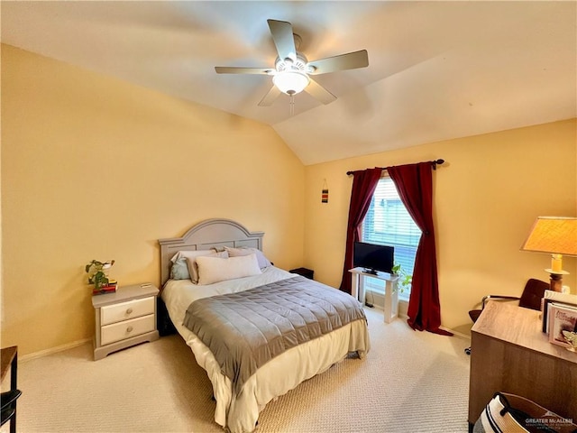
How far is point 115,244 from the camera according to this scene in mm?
2719

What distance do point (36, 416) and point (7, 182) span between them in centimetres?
194

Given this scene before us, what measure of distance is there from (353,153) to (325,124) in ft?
2.29

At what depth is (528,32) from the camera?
1678 millimetres

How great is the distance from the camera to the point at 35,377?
2.05 meters

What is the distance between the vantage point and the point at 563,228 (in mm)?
1602

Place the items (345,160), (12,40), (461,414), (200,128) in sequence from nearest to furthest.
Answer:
1. (461,414)
2. (12,40)
3. (200,128)
4. (345,160)

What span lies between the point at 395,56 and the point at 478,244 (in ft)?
7.14

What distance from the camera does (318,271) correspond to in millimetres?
4418

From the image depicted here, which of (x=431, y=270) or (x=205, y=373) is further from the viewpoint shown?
(x=431, y=270)

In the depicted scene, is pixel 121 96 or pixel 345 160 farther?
pixel 345 160

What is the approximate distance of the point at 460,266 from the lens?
282 cm

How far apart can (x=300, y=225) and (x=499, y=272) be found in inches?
115

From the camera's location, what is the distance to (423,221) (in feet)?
9.88

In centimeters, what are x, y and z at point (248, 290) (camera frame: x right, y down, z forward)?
(-43, 80, 257)

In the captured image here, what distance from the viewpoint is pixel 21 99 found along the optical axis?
2.22 meters

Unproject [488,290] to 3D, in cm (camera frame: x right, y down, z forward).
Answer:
(220, 82, 263)

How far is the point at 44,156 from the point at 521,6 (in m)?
4.01

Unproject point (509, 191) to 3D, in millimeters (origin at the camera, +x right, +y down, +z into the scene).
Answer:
(2291, -257, 2475)

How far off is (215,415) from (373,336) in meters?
1.94

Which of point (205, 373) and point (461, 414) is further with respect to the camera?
point (205, 373)

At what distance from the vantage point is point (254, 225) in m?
3.93

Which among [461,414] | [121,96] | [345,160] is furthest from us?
[345,160]
